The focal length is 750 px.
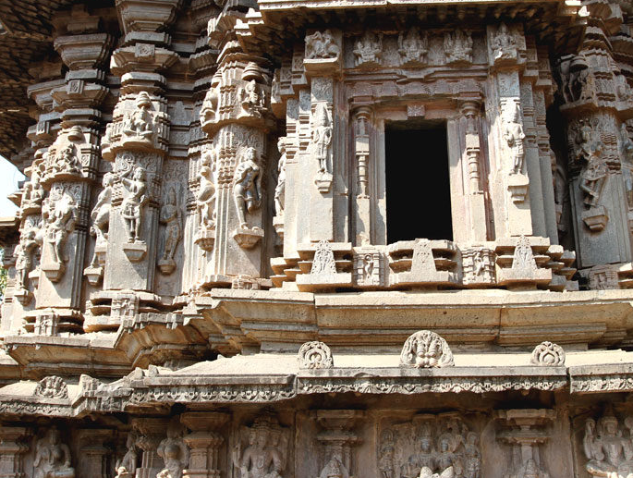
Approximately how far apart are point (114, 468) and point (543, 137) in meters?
6.53

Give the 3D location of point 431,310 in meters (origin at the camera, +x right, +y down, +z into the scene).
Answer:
(1.14, 0.71, 7.52)

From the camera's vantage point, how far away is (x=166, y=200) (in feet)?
35.7

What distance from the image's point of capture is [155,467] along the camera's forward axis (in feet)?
26.2

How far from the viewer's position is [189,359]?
8.68 metres

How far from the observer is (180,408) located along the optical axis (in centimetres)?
776

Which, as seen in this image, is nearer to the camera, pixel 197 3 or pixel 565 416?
pixel 565 416

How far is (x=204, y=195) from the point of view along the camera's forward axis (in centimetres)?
998

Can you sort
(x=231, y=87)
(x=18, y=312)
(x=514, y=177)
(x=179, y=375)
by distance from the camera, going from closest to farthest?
1. (x=179, y=375)
2. (x=514, y=177)
3. (x=231, y=87)
4. (x=18, y=312)

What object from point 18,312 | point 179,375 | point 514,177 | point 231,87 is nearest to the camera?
point 179,375

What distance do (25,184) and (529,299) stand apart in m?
9.55

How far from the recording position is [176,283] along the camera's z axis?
10616mm

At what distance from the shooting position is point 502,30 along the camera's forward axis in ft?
28.6

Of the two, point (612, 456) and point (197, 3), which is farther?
point (197, 3)

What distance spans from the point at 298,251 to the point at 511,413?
108 inches

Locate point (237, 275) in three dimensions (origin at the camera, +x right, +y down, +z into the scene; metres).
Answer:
(-0.98, 0.45, 9.45)

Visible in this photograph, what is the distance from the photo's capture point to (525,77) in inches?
350

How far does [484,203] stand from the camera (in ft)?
27.8

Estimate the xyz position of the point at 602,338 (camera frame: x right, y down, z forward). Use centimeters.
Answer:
(288, 100, 758)

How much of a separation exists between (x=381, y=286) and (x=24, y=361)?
4.95 metres

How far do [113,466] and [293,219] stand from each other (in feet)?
12.1

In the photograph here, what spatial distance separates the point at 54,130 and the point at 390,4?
715 cm

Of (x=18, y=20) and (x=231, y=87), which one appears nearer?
(x=231, y=87)
